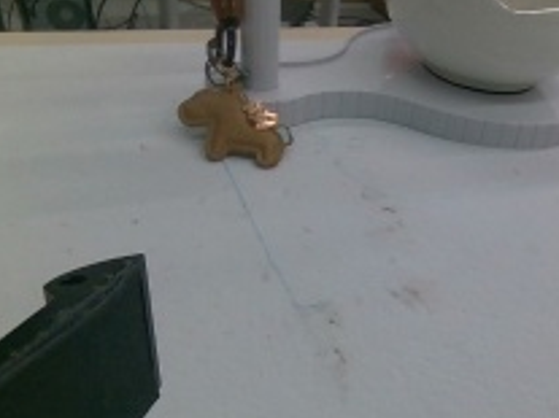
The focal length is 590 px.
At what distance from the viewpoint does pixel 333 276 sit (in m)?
0.223

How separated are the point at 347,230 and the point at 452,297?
0.055 meters

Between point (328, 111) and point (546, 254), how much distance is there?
0.146m

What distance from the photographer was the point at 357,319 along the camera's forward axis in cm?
20.4

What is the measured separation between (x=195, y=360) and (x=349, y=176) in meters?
0.127

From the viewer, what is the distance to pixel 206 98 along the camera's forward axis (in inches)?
11.90

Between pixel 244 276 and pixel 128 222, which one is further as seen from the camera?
pixel 128 222

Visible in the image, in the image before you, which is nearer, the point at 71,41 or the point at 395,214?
the point at 395,214

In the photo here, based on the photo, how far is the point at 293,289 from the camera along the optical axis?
215mm

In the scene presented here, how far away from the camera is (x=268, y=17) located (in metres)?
0.305

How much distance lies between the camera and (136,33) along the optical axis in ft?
1.564

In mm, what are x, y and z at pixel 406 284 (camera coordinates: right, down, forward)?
(49, 29, 220)

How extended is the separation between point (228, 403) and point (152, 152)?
0.149m

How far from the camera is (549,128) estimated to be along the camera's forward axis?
313 mm

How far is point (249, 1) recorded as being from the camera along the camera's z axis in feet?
0.983

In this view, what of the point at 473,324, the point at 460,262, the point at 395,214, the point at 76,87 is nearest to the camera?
the point at 473,324

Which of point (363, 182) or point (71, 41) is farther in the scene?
point (71, 41)

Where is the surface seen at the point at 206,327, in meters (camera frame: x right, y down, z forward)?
(-0.024, 0.040, 0.200)

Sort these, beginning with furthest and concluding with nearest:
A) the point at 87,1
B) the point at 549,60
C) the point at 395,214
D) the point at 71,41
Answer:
the point at 87,1 > the point at 71,41 > the point at 549,60 > the point at 395,214

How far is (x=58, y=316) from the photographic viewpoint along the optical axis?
7.5 cm

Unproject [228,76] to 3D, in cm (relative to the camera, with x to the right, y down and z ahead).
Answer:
(-2.4, -6.7, 31.1)

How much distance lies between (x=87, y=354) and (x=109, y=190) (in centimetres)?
19.6

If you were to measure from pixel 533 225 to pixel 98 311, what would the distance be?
0.737 ft
